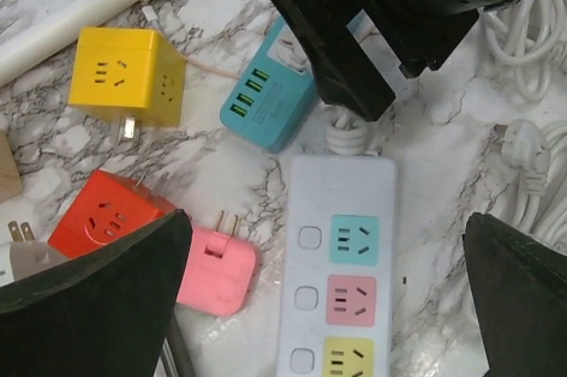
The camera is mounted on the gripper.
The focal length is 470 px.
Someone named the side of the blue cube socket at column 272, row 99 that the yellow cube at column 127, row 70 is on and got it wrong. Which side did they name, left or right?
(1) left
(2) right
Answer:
(2) right
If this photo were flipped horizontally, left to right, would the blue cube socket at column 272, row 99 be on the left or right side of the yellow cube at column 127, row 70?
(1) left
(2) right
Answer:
(1) left
